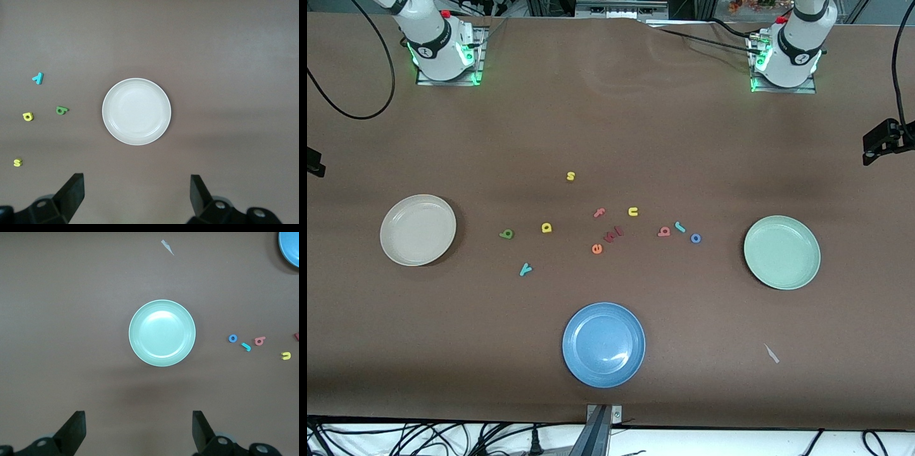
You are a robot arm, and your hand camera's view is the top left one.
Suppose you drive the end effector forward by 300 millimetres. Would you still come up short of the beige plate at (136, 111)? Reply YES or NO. YES
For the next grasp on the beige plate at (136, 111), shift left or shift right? Left
